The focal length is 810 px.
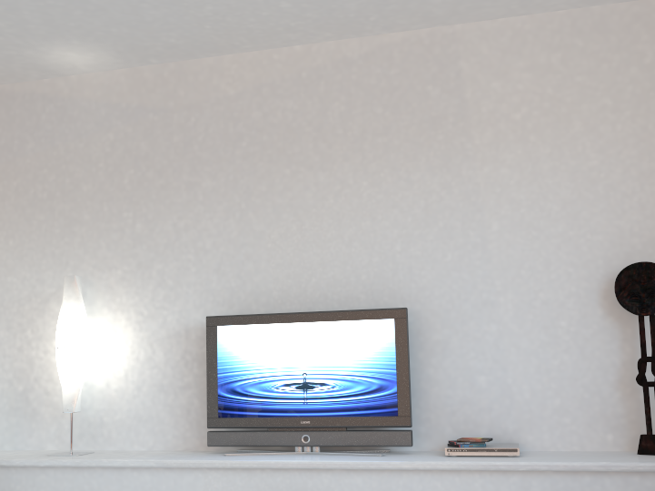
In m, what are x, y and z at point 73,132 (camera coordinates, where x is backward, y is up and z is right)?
(-6.14, 0.87, -1.95)

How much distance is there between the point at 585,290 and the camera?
16.9 ft

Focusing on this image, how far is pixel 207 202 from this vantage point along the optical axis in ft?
19.0

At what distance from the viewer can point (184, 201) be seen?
19.2 feet

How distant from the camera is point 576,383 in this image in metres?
5.07

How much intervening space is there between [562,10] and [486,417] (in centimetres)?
271

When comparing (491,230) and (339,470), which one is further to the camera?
(491,230)

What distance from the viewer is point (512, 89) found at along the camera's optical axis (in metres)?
5.44

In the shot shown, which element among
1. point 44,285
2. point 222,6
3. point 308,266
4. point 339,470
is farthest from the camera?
point 44,285

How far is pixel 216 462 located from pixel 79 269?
6.53ft

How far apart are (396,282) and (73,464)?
7.92 ft

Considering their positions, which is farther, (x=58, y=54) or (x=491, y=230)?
(x=58, y=54)

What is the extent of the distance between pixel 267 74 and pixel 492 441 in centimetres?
297

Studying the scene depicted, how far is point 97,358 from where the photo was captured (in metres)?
5.81

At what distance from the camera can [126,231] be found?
5.91 meters

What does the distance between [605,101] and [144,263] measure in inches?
131

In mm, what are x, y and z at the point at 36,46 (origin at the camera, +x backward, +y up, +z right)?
(-5664, 1401, -2049)

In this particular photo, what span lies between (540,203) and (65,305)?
3265mm

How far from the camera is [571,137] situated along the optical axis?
5307 mm

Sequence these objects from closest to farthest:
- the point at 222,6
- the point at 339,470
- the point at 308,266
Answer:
the point at 339,470 < the point at 222,6 < the point at 308,266

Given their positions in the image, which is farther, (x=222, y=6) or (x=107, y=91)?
(x=107, y=91)

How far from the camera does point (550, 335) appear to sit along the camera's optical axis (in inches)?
202

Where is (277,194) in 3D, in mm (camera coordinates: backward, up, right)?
(-5693, 357, -354)
